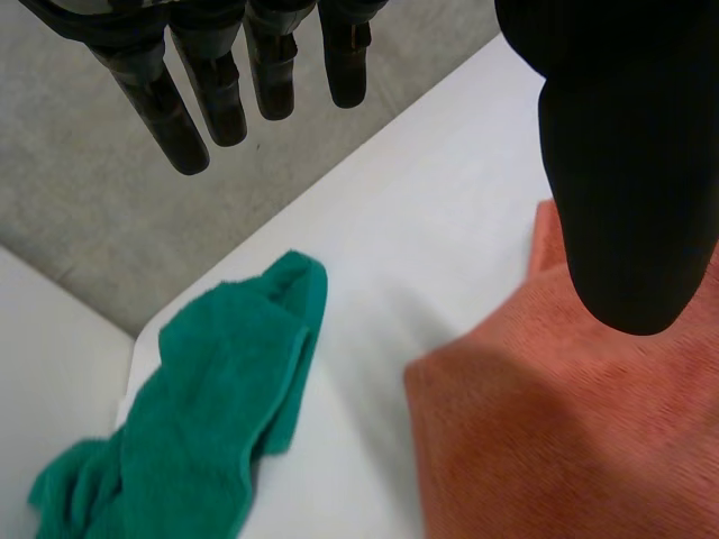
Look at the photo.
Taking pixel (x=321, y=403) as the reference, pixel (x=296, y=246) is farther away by 23.0 cm.
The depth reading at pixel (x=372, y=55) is 66.2 cm.
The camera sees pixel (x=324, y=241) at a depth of 55.2 cm.
